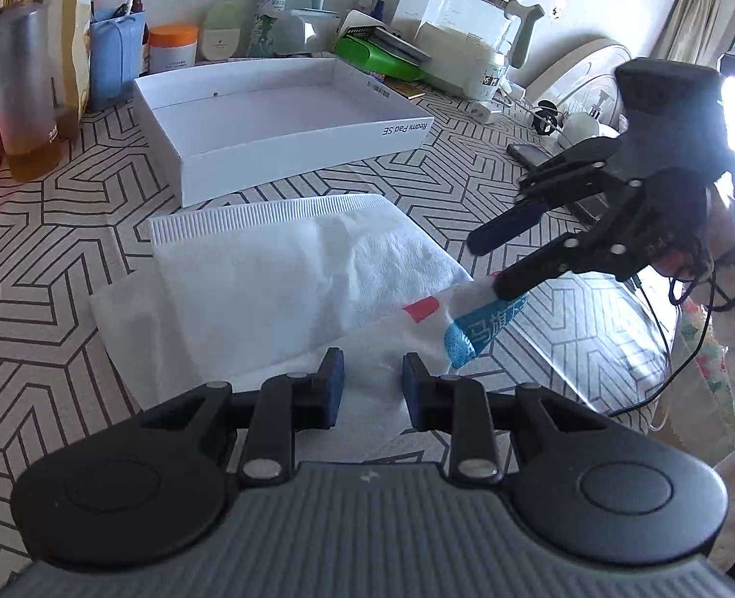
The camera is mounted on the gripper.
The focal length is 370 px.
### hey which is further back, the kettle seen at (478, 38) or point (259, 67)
The kettle seen at (478, 38).

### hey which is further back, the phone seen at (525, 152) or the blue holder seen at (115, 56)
The phone.

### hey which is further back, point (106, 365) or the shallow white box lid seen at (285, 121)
The shallow white box lid seen at (285, 121).

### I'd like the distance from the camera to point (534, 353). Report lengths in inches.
9.6 in.

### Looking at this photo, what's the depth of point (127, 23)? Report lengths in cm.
21.4 cm.

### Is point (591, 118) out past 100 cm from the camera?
No.

